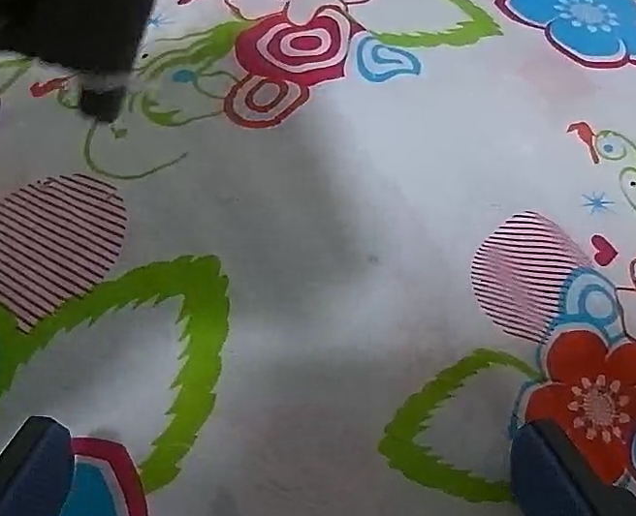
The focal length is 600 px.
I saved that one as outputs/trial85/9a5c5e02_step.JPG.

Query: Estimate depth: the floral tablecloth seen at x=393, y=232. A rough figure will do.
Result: approx. 16 centimetres
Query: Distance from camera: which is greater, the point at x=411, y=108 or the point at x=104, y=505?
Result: the point at x=411, y=108
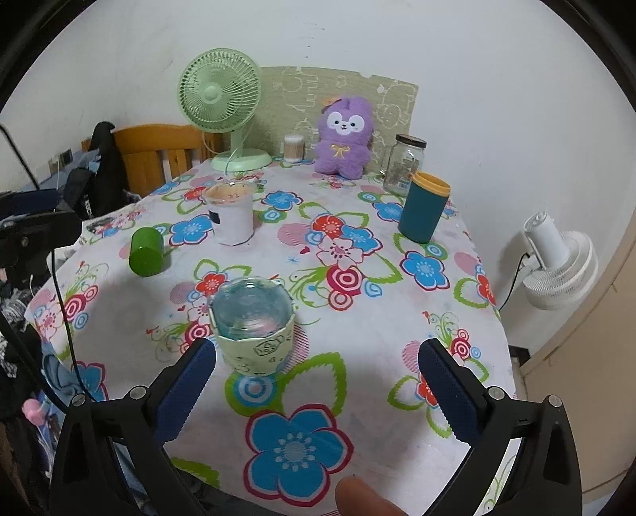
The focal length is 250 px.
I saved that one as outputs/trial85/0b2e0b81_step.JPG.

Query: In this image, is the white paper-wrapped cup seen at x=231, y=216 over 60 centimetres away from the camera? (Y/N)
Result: N
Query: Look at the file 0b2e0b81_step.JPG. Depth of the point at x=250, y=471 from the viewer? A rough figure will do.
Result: approx. 14 centimetres
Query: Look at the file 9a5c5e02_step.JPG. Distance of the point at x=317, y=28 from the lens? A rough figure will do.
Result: approx. 23 centimetres
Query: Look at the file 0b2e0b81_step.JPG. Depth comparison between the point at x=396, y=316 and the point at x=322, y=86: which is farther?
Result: the point at x=322, y=86
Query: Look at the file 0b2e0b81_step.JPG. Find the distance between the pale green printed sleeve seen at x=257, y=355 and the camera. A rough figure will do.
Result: approx. 17 centimetres
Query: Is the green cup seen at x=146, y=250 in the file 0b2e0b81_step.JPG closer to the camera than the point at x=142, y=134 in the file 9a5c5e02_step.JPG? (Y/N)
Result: N
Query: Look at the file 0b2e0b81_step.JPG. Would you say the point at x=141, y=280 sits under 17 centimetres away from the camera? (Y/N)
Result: N
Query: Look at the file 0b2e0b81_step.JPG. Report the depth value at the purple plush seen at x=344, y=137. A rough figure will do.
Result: approx. 52 centimetres
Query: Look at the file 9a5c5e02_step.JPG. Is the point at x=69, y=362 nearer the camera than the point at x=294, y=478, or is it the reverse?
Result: the point at x=294, y=478
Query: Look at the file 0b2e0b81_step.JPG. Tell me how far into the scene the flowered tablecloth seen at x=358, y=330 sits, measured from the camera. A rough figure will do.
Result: approx. 25 centimetres
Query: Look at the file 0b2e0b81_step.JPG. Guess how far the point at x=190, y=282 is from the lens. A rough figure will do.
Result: approx. 28 centimetres
